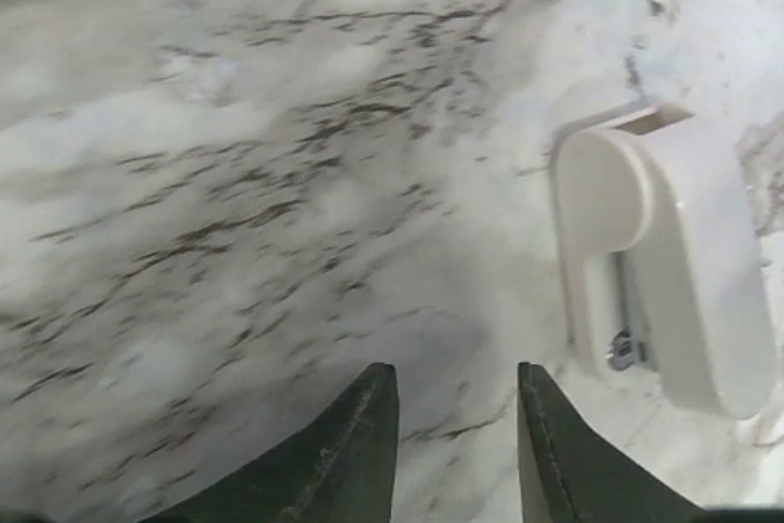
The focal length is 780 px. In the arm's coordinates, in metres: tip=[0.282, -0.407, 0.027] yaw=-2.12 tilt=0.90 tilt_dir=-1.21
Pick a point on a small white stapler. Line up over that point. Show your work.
Small white stapler: pixel (653, 210)
Where the gripper would land: (421, 366)
Error right in the image ≈ 0.037 m
Error up in the image ≈ 0.032 m
Image right, in the arm's axes = (cos(yaw), sin(yaw)) = (cos(-2.12), sin(-2.12)) = (-0.522, -0.853)
Image up, in the arm's axes = (-sin(yaw), cos(yaw)) = (0.853, -0.522)
Move = error right · image right + error up · image up = 0.037 · (-0.522, -0.853) + 0.032 · (0.853, -0.522) = (0.008, -0.048) m
New position = tip + move = (0.282, -0.407) + (0.008, -0.048) = (0.290, -0.455) m
Length of the move = √(0.008² + (-0.048)²) = 0.049 m
Lined up before moving (within 0.02 m)? 0.049 ≥ 0.02, so no
